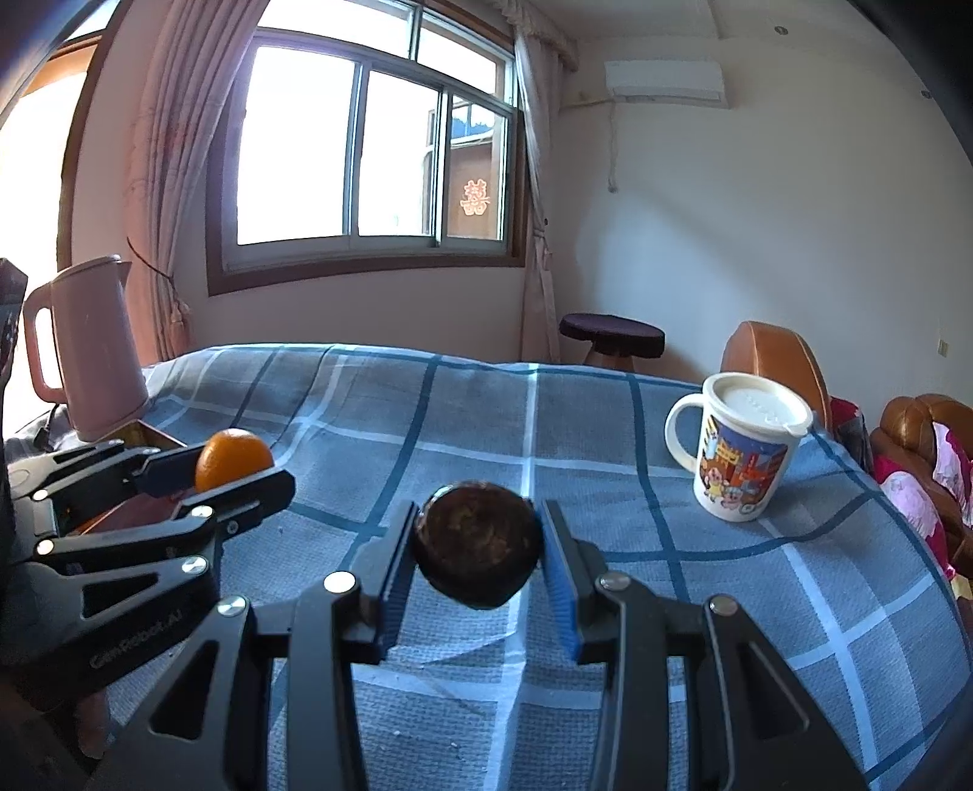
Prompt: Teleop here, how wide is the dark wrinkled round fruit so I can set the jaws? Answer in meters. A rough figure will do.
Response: 0.04

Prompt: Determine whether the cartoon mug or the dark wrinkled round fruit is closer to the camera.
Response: dark wrinkled round fruit

